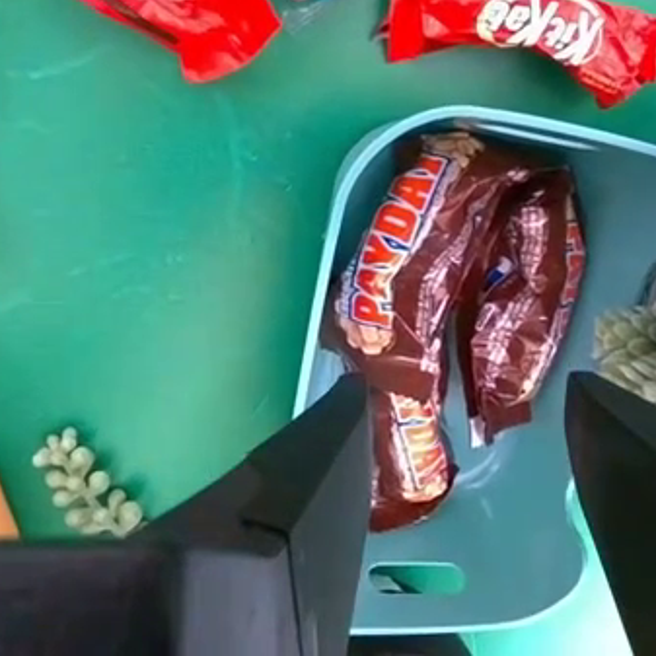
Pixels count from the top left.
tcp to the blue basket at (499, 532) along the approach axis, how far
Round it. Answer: 4 inches
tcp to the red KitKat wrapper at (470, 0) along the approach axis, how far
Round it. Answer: 4 inches
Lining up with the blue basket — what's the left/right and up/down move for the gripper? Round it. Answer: Right 1 inch; down 4 inches
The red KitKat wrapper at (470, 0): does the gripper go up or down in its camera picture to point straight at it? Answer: Up
